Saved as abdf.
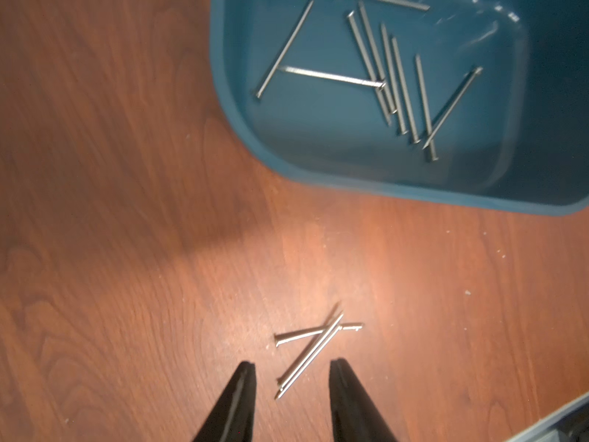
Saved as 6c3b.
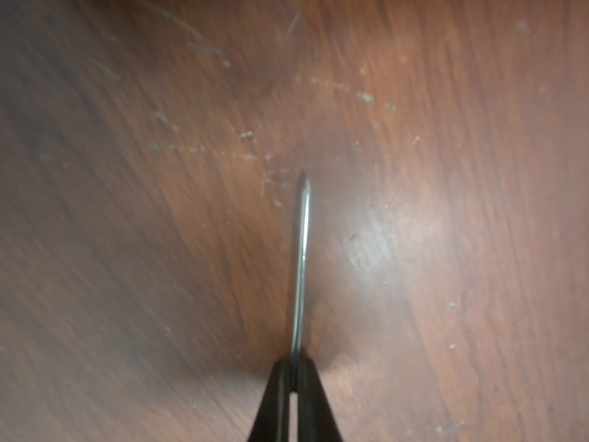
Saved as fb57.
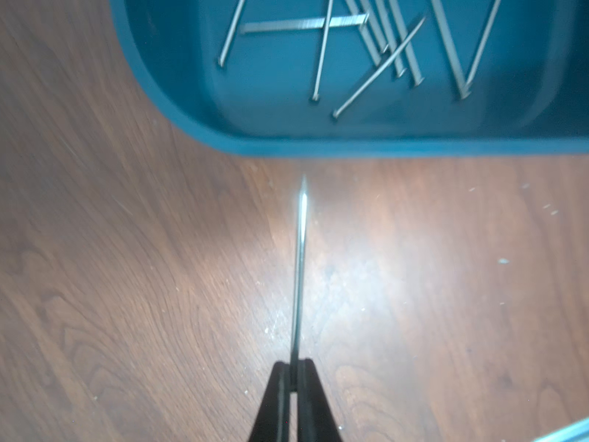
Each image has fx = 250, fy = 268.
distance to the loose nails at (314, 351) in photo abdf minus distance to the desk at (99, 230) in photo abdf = 4 cm.
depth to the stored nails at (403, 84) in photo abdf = 20 cm.
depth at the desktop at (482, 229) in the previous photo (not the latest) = 8 cm.
